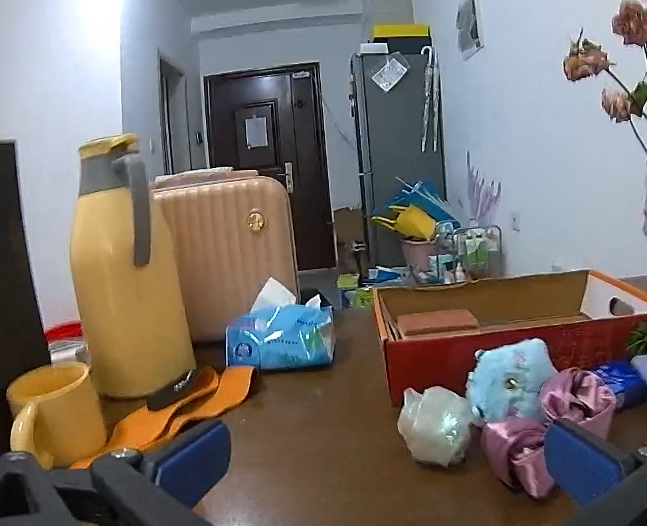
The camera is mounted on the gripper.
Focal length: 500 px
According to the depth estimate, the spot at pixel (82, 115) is 8.7 feet from the camera.
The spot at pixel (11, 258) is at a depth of 1.5 feet.
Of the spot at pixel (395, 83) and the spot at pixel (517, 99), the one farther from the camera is the spot at pixel (395, 83).
